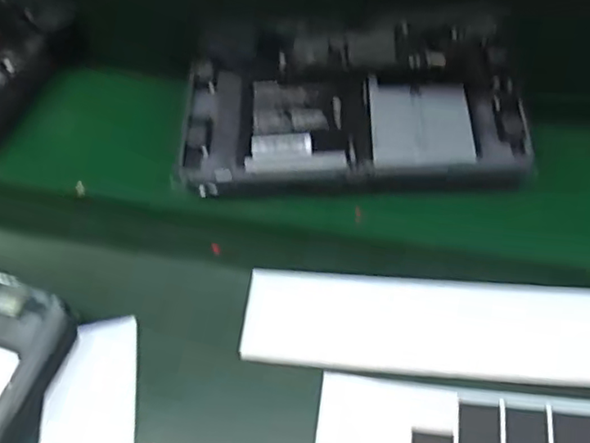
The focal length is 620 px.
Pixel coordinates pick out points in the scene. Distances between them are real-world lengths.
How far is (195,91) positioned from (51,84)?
0.443ft

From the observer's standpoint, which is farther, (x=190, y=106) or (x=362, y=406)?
(x=190, y=106)

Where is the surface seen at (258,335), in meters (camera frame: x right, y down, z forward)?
(-0.023, 0.073, 0.397)

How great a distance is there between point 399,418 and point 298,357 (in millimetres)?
73

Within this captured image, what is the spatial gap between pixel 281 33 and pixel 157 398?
0.31m

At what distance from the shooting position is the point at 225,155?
459 millimetres

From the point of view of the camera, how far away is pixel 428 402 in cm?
36.7

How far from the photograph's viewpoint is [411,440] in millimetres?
357

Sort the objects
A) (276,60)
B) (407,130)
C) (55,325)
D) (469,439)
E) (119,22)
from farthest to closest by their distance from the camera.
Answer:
(119,22) → (276,60) → (407,130) → (55,325) → (469,439)

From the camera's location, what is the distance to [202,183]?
450 mm

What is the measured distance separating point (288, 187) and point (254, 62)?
0.412 feet

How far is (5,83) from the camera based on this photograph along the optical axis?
0.53 metres

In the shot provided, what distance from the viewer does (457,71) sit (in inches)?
18.82

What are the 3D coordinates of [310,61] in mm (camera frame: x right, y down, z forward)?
(13, -129, 501)

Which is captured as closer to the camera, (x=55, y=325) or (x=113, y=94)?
(x=55, y=325)

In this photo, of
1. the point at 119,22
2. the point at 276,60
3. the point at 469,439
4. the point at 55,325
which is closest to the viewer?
the point at 469,439

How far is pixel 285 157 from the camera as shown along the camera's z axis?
0.45 metres

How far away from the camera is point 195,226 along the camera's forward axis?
0.45 m

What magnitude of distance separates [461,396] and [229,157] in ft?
0.76

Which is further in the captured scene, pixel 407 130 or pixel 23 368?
pixel 407 130

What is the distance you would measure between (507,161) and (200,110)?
0.23 metres

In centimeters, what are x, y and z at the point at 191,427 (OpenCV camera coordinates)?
(-6.1, 12.2, 37.1)

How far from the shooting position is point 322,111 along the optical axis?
0.47 meters
